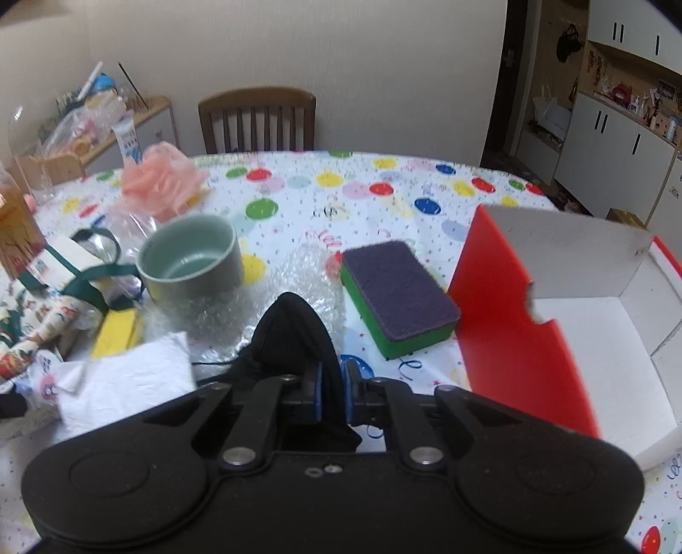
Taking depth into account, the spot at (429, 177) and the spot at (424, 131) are 80.0 centimeters apart.
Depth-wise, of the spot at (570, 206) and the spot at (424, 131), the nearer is the spot at (424, 131).
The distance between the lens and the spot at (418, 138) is 113.6 centimeters.
